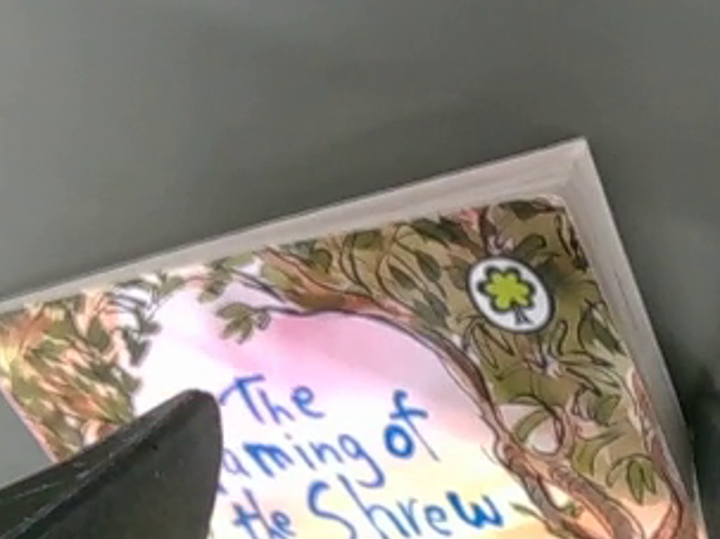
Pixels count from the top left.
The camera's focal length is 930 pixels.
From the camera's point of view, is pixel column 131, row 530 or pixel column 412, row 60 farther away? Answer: Pixel column 412, row 60 lies farther out.
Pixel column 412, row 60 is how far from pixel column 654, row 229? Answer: About 1.7 inches apart.
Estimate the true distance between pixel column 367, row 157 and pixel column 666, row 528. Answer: It's about 3.0 inches.
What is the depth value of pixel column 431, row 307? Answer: 5.7 inches from the camera.
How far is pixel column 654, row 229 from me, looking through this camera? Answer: Roughly 5.1 inches.
